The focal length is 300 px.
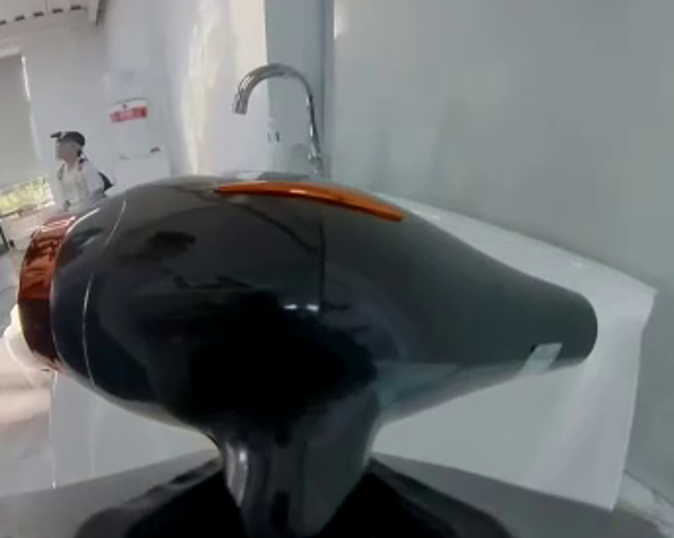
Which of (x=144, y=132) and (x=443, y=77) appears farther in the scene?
(x=144, y=132)

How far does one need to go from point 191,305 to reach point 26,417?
5.546 feet

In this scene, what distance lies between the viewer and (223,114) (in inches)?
35.85

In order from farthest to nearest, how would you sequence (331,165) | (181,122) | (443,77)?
(181,122), (331,165), (443,77)

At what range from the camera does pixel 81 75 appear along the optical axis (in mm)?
2592

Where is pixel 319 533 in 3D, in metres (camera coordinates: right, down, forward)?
(-0.002, 0.072, 0.063)

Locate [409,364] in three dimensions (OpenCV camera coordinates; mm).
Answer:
(19, 24, 73)

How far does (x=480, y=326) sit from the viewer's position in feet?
0.263

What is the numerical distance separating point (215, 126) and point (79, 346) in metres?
1.122

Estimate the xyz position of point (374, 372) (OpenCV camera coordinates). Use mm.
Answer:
(10, 25, 70)

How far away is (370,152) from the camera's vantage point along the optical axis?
0.716 metres

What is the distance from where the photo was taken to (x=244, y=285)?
0.062m

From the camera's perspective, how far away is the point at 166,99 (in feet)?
4.299

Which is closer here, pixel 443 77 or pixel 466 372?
pixel 466 372

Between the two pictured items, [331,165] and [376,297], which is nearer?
[376,297]

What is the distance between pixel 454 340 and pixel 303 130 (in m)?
0.828

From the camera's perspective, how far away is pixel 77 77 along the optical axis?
101.18 inches

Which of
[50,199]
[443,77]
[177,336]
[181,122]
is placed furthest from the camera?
[50,199]

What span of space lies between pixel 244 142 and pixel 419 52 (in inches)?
21.31

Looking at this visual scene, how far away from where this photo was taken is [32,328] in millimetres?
62

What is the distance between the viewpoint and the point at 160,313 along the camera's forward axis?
0.195ft

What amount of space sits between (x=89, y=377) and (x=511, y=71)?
2.098 feet

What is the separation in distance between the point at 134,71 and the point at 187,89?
0.482 metres
